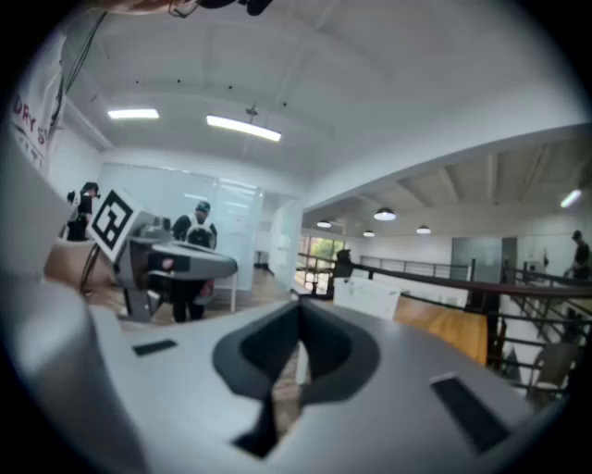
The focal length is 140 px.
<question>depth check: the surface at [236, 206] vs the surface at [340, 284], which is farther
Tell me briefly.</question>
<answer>The surface at [236, 206], I'd say.</answer>
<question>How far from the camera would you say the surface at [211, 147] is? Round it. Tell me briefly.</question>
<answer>Roughly 2.7 m.</answer>
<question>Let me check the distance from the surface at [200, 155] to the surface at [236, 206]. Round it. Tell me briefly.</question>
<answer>Somewhere around 1.6 m.</answer>
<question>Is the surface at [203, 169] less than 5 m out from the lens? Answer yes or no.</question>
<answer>yes</answer>
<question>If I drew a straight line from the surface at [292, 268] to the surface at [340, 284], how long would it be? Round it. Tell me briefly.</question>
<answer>I get 2.6 m.</answer>
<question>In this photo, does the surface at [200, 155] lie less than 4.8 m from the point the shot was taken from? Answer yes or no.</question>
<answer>yes</answer>
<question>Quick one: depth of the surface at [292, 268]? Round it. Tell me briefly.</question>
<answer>Roughly 3.3 m from the viewpoint.</answer>
